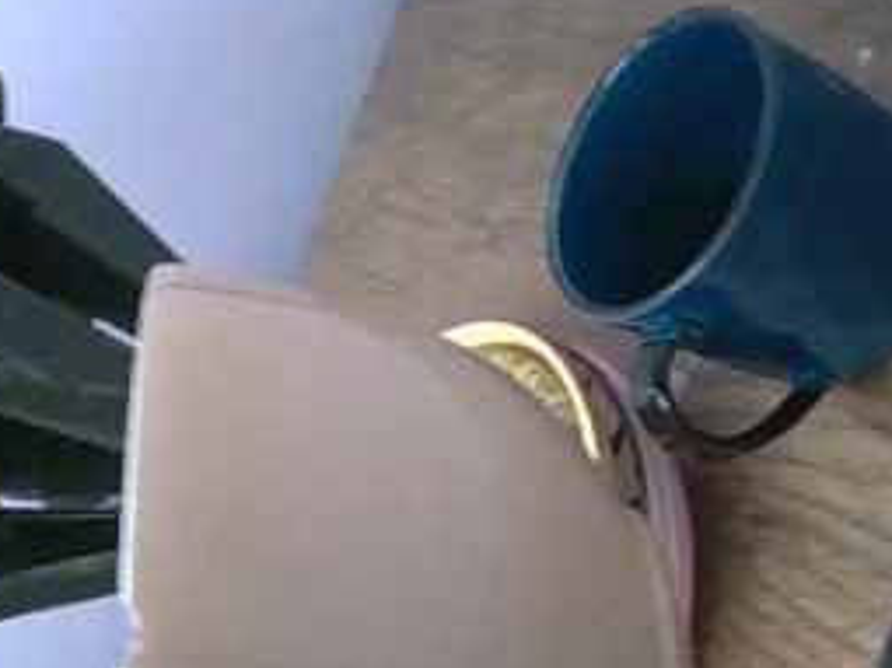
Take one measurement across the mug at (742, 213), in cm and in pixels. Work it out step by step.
Physical size ≈ 11.5 cm
Edges: (628, 50), (857, 377)
Size in the image = √((857 − 628)² + (377 − 50)²) = 399 px
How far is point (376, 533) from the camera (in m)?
0.135
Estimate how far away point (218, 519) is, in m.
0.130
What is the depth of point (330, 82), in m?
0.811
